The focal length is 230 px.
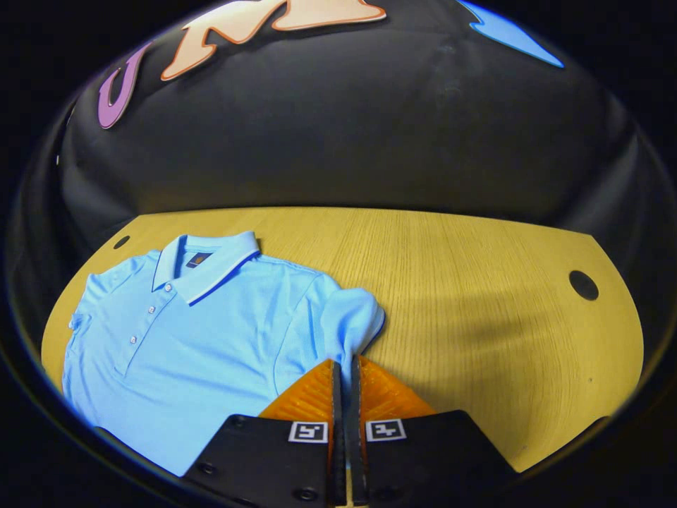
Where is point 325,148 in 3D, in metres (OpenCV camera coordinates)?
(-0.019, -0.162, 0.276)

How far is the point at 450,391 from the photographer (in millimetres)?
117

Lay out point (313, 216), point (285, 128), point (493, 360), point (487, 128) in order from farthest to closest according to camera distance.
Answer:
1. point (313, 216)
2. point (285, 128)
3. point (487, 128)
4. point (493, 360)

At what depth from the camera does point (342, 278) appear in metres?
0.22

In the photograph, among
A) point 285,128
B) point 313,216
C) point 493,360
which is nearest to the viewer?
point 493,360

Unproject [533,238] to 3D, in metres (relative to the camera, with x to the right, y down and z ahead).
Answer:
(0.290, -0.030, 0.244)

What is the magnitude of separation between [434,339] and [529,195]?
0.982 ft

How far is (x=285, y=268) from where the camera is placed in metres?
0.24

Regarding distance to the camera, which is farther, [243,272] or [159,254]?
[159,254]

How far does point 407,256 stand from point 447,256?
0.05m

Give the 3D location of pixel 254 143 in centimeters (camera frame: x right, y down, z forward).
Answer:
(-12.5, -18.5, 28.1)

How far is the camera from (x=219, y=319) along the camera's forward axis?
0.19m

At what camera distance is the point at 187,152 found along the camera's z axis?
0.968 feet

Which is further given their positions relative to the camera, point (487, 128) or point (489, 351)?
point (487, 128)

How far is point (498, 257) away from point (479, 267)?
3.9 centimetres

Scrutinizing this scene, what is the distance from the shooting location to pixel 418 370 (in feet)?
0.45

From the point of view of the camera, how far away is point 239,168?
319 mm

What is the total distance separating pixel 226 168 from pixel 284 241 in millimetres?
190

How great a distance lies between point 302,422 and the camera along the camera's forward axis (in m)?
0.06

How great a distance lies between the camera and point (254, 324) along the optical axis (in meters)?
0.19

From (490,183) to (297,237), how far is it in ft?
0.94

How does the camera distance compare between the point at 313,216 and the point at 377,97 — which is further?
the point at 313,216

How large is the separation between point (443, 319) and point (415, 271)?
0.222 feet
